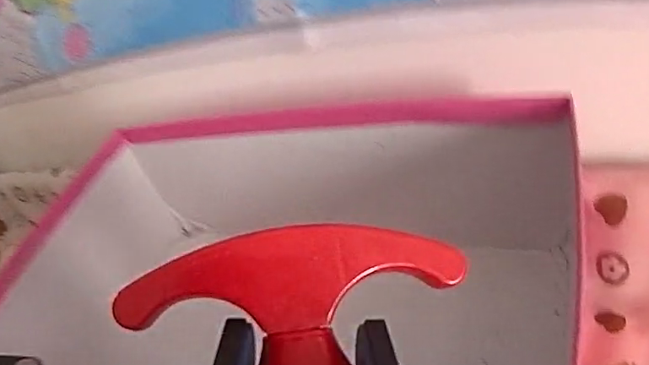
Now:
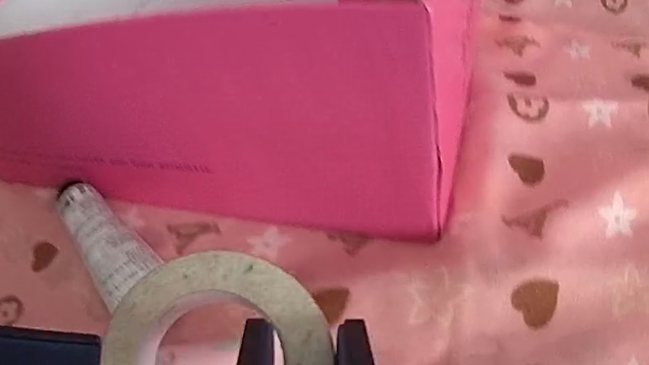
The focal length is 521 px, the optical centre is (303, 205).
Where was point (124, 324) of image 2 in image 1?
out of view
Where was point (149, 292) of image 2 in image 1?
out of view
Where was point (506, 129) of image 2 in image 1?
out of view
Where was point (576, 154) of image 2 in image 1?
out of view
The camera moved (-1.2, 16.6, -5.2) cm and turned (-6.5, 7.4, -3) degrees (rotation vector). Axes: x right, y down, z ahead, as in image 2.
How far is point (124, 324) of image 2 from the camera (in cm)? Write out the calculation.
In image 1: out of view, so can't triangulate
Estimated depth ≈ 12.4 cm
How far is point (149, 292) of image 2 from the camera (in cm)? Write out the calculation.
In image 1: out of view, so can't triangulate
Estimated depth ≈ 12.7 cm
